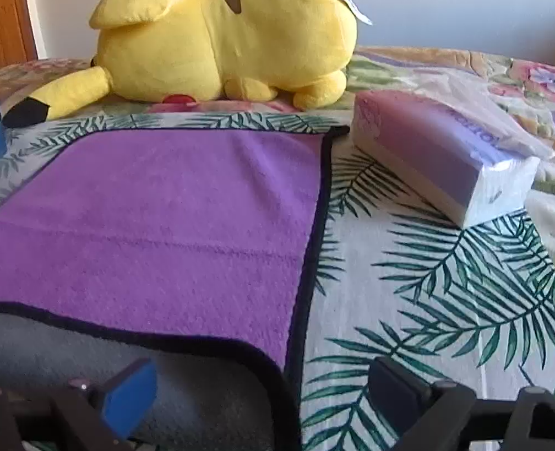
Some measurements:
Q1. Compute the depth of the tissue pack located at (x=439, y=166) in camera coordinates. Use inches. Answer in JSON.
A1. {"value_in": 11}

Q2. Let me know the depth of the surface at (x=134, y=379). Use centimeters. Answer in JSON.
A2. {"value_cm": 10}

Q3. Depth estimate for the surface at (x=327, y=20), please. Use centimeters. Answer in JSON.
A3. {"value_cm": 45}

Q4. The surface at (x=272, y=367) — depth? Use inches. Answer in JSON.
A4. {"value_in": 6}

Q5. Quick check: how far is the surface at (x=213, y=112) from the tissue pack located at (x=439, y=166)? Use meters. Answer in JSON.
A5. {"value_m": 0.26}

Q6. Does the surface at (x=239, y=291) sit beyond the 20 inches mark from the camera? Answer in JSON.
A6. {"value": false}

